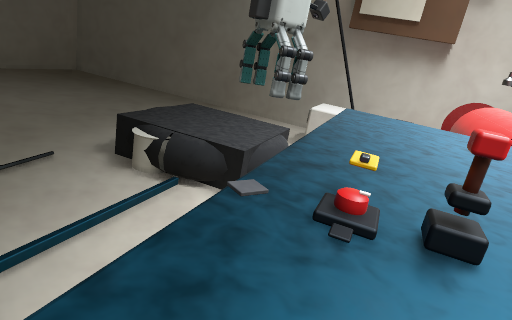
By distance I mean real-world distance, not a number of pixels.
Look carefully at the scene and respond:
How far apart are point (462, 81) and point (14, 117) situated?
213.84 inches

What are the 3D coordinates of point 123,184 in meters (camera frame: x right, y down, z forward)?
(-0.954, 0.176, 2.508)

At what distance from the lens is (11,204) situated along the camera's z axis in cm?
200.0

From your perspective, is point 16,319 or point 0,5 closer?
point 16,319

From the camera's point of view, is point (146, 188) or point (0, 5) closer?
point (146, 188)

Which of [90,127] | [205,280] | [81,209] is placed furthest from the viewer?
[90,127]

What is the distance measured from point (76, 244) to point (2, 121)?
232.4 cm

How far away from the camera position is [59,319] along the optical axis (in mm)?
293

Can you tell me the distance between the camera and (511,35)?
14.568 feet

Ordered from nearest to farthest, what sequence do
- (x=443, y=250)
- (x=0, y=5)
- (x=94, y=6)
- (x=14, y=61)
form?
1. (x=443, y=250)
2. (x=0, y=5)
3. (x=14, y=61)
4. (x=94, y=6)

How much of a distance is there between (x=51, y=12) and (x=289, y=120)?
15.831ft

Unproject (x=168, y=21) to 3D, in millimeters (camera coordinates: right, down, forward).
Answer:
(-1556, -2464, 6195)

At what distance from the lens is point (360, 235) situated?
1.743 ft

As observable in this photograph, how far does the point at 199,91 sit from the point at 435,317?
6179 mm

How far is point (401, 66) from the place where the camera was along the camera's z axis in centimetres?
498.3

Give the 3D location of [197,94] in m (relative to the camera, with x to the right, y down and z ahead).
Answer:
(-1.059, -1.186, 6.306)

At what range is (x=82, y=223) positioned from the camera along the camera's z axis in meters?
1.847

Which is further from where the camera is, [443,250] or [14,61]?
[14,61]

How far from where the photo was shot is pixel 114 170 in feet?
8.905

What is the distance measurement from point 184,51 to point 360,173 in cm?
590.8

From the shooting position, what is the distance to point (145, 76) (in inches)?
261.19

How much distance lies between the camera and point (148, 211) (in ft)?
7.237

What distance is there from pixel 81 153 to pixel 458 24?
184.62 inches
